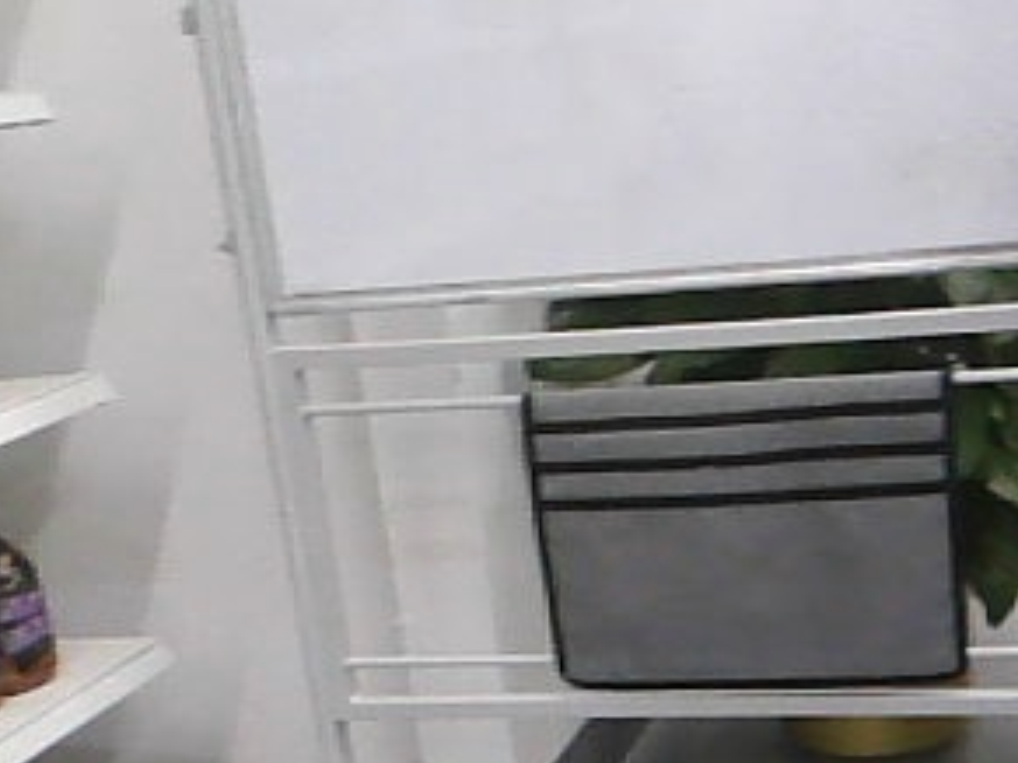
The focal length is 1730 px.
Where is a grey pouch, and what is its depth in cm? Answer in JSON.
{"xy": [736, 530], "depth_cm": 160.7}
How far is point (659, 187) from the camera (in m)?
1.530
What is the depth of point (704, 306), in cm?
165.0
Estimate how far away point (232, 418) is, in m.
2.097
